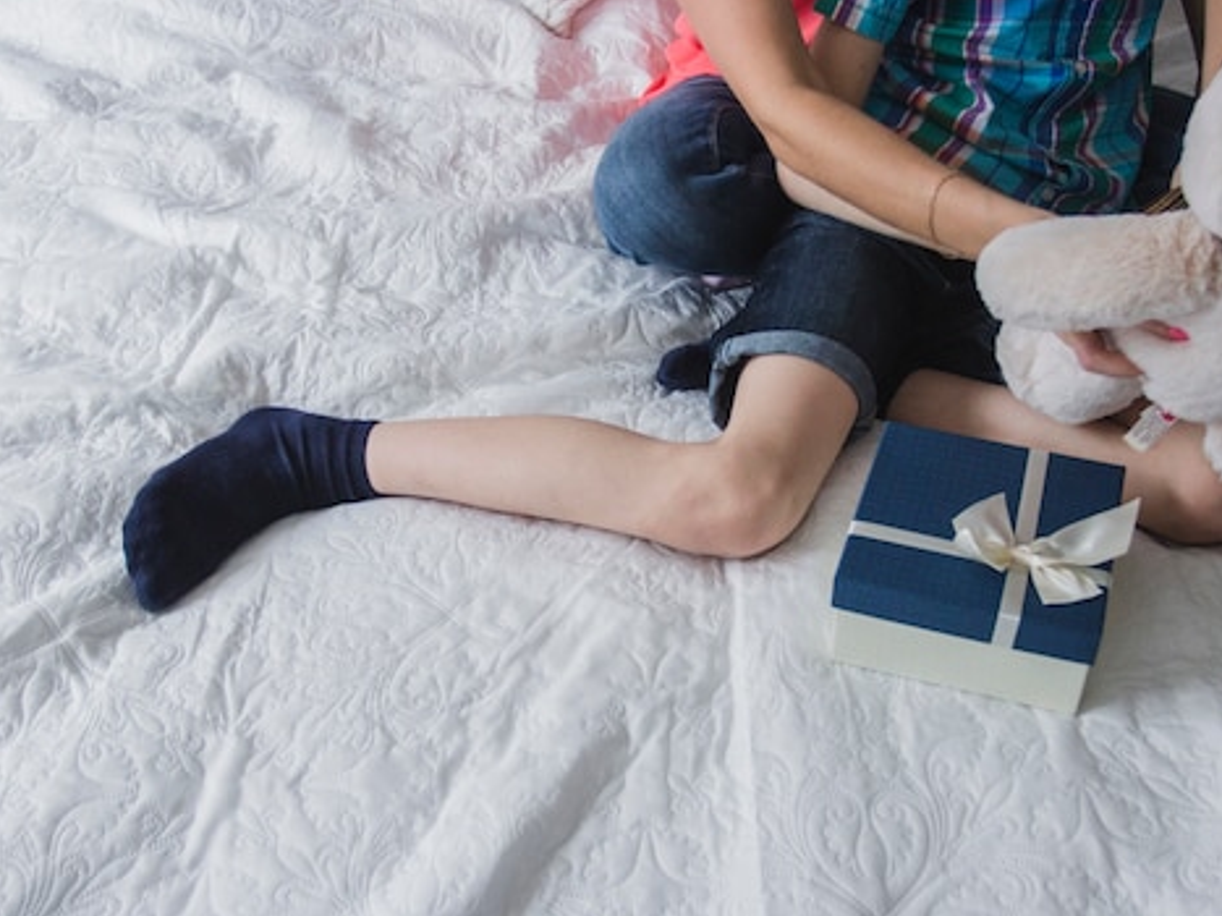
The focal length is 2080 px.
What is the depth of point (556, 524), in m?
1.28
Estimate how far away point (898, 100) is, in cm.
140.4
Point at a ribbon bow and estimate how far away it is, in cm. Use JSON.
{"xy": [1050, 550], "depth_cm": 116.6}
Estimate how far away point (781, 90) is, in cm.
129.4
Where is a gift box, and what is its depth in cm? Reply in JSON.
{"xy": [979, 566], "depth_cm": 116.8}
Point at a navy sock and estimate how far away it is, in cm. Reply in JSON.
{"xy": [236, 495], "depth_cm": 126.3}
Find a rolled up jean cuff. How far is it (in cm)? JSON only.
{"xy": [788, 346], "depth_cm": 130.7}
